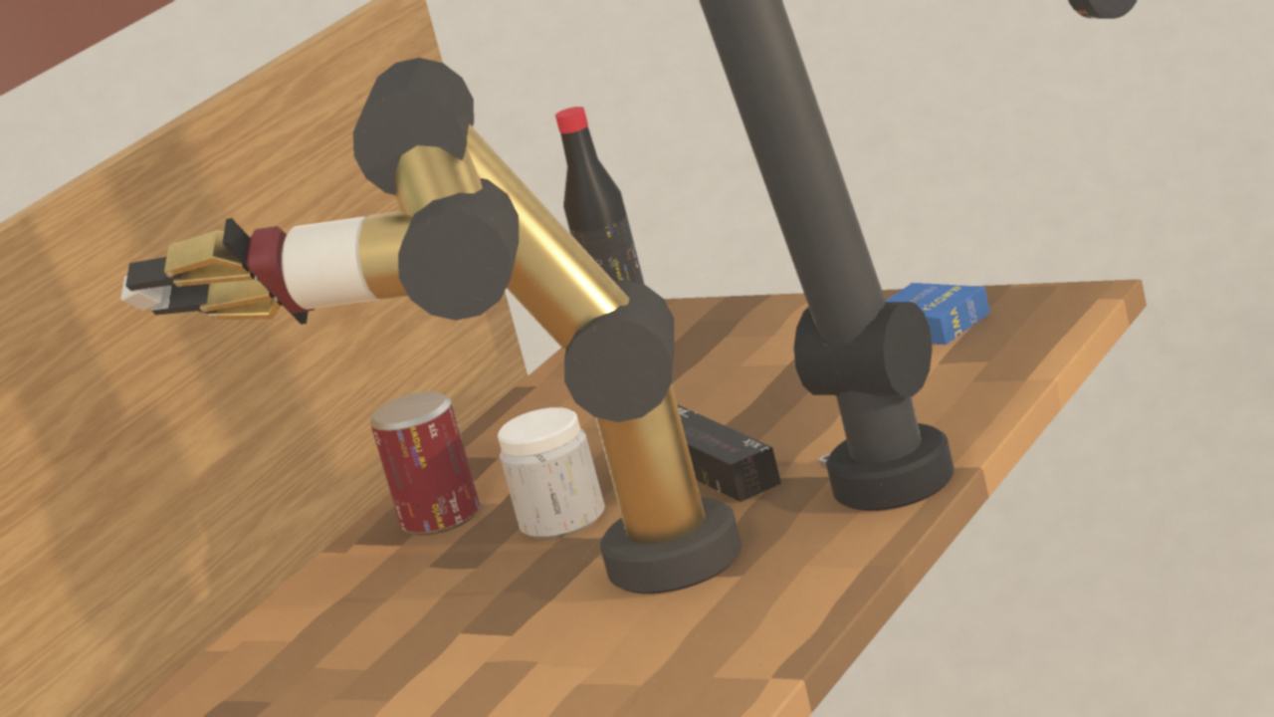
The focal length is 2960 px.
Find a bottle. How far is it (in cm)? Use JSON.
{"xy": [595, 202], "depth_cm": 293.6}
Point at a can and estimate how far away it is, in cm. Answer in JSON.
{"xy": [425, 463], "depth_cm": 259.4}
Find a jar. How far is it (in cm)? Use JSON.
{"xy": [549, 473], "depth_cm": 252.1}
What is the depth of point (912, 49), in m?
6.448
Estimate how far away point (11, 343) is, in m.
2.520
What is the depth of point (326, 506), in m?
2.891
